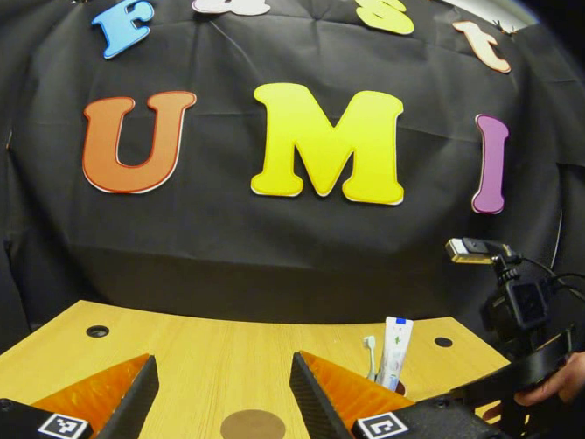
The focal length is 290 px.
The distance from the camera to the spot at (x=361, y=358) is 49.5 cm.
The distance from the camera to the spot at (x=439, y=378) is 42.0 cm.
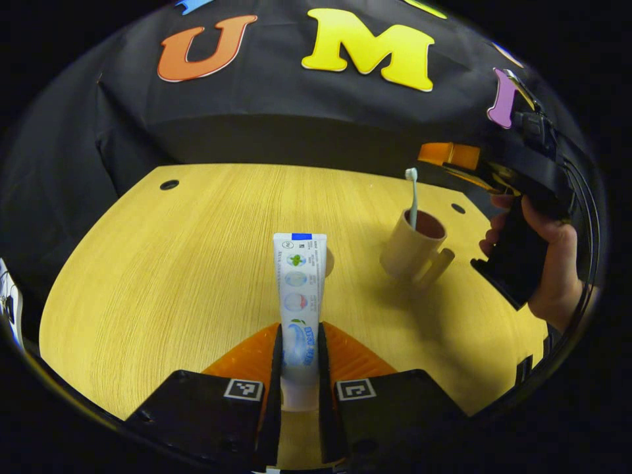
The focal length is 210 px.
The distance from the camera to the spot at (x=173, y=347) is 17.0 cm.
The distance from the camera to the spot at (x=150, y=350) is 15.5 cm.
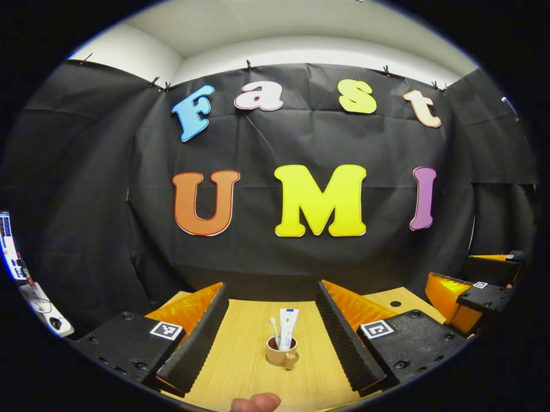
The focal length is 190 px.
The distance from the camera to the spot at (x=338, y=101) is 65.5 cm.
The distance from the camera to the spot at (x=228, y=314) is 53.8 cm.
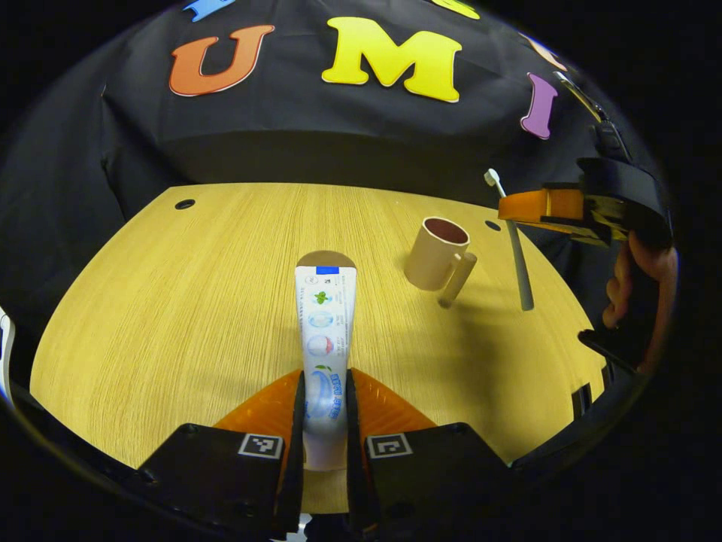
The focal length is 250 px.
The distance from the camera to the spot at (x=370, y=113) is 45.8 cm.
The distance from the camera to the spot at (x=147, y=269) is 27.1 cm.
